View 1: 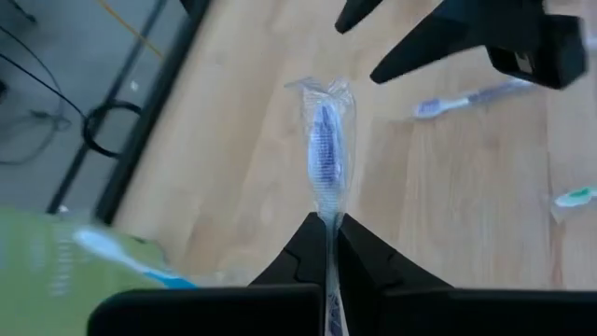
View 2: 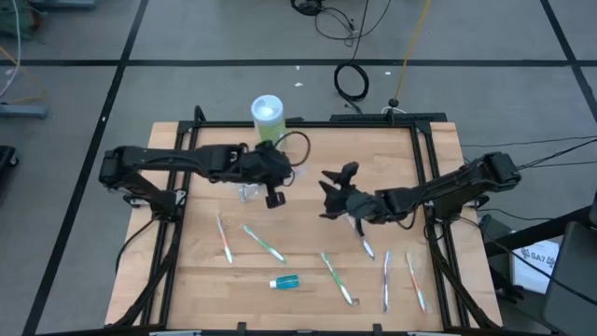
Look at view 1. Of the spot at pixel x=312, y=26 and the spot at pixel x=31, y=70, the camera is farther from the spot at pixel x=31, y=70.
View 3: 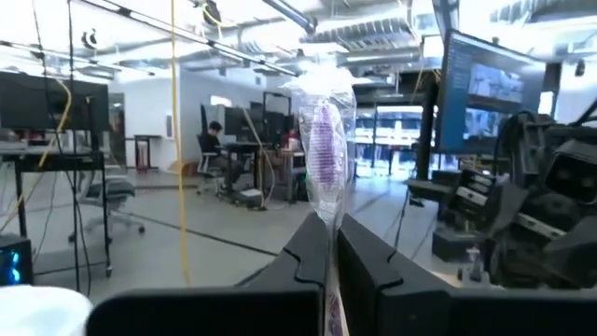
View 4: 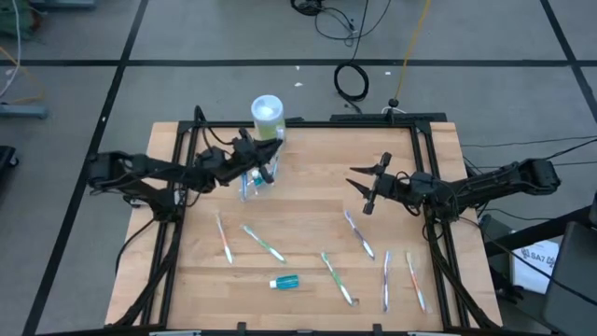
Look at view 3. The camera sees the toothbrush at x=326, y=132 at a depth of 10.0 cm.
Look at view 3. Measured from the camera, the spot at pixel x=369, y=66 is 546.7 cm away.
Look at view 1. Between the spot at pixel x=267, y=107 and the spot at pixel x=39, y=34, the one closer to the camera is the spot at pixel x=267, y=107.
